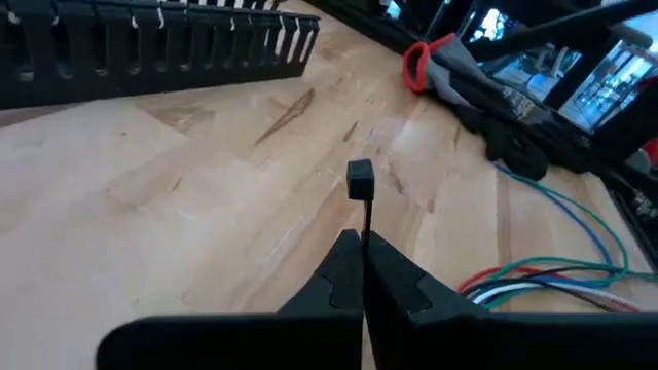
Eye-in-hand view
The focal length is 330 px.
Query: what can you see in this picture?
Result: there's a wooden tabletop, a slotted black plastic strip, some coloured wires, what looks like a work glove, and a gripper holding a thin black strip with a square head.
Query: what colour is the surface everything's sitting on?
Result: it's a light tan, wood-like colour.
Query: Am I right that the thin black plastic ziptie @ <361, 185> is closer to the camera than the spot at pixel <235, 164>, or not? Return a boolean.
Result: true
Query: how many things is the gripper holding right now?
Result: just one
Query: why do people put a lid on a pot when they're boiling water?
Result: it keeps the heat in so the water boils faster.
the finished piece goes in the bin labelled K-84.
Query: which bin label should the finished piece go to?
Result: K-84
